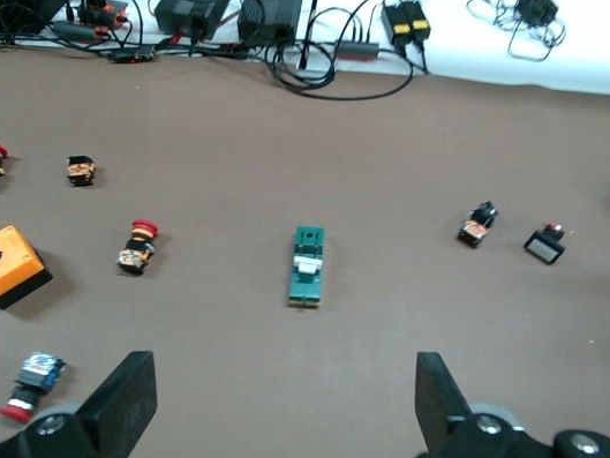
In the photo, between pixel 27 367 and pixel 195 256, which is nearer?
pixel 27 367

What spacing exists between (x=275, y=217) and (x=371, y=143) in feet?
0.773

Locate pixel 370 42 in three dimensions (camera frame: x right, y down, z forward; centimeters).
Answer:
(14.6, -41.5, 97.3)

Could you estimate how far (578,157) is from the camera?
799 mm

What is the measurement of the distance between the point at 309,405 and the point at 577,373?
1.205ft

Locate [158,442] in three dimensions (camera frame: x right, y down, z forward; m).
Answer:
(-0.179, 0.261, 0.559)

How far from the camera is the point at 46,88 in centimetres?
88.5

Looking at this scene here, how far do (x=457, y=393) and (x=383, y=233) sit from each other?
597 millimetres

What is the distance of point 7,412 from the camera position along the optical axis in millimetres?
551

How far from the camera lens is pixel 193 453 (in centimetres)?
55.2

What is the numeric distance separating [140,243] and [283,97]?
40.1 centimetres

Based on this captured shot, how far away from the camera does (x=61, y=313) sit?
2.114ft

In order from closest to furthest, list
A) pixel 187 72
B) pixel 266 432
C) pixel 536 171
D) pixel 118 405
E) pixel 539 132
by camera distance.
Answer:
pixel 118 405, pixel 266 432, pixel 536 171, pixel 539 132, pixel 187 72

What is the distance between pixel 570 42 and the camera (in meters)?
0.994

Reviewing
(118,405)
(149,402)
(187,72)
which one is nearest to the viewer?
(118,405)

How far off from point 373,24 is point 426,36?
4.97 inches

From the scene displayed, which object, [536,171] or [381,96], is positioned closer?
[536,171]

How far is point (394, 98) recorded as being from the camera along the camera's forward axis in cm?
87.5

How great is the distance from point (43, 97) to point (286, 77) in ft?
1.551

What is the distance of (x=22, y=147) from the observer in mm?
806

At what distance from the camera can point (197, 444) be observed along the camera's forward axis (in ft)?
1.829

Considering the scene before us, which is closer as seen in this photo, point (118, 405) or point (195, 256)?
point (118, 405)

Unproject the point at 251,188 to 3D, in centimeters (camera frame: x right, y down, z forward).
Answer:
(-8.9, -6.9, 75.9)
